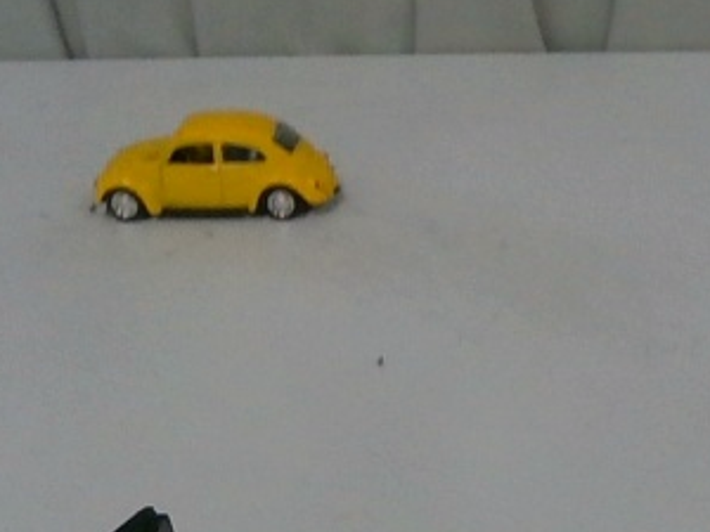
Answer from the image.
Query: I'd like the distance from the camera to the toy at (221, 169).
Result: Approximately 19.4 inches.
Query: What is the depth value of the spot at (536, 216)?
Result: Its depth is about 19.8 inches.
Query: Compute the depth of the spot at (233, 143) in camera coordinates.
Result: Depth: 19.4 inches.
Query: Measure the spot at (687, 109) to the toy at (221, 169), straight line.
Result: My estimate is 12.9 inches.
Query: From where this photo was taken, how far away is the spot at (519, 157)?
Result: That's 22.5 inches.
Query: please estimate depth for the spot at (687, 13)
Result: Looks like 25.2 inches.
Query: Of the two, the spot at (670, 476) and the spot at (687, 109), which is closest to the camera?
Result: the spot at (670, 476)
